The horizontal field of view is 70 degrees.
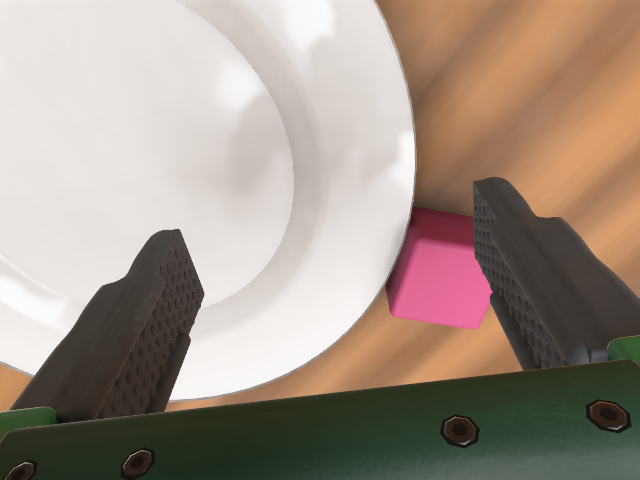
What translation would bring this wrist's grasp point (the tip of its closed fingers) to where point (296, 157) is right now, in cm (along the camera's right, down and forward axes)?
(-1.3, -3.6, 4.1)

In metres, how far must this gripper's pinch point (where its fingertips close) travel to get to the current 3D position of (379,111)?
0.058

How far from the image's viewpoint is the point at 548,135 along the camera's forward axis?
0.640 ft

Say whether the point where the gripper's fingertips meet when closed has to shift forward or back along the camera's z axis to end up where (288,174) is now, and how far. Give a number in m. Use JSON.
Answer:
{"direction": "forward", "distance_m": 0.047}

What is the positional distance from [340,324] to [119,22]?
16.0 centimetres

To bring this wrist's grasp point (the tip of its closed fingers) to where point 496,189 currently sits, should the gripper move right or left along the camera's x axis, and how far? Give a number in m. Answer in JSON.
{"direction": "right", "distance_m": 0.048}

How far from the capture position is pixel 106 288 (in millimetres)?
124

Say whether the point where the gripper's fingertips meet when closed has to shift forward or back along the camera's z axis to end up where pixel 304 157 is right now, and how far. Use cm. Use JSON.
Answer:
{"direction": "forward", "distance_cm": 3.9}

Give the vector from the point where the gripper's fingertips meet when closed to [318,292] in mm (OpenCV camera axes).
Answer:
(-4, 25, 66)

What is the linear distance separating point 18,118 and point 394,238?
0.549 feet

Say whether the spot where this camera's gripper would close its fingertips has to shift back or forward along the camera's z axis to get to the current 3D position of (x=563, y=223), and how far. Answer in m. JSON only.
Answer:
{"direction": "back", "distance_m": 0.043}

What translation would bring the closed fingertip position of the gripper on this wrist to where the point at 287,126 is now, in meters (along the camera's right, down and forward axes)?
(-0.016, -0.047, 0.035)

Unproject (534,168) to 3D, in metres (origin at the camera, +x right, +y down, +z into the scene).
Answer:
(0.095, -0.032, 0.203)

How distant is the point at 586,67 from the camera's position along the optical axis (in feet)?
0.594

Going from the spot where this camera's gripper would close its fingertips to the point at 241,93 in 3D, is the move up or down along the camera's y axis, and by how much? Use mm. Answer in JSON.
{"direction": "up", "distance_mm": 60}

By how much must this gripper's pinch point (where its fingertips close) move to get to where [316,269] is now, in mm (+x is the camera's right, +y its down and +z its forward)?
(-4, 13, 60)

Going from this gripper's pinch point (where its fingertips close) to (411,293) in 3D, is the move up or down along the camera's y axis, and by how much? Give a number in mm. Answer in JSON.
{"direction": "down", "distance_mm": 23}

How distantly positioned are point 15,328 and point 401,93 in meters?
0.222

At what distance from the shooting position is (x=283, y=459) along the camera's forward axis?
0.059m

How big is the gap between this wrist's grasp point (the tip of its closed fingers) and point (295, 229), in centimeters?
6.0
